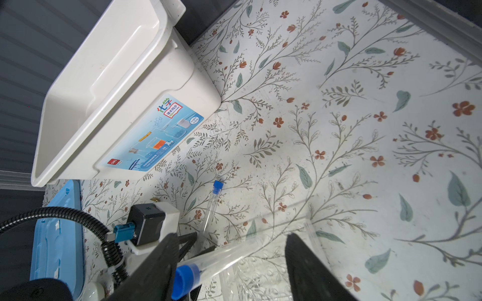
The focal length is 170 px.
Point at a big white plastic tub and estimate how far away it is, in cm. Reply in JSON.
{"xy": [131, 96], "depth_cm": 22.9}
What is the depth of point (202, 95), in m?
0.29
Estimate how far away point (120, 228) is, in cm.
18.8
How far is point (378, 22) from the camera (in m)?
0.24
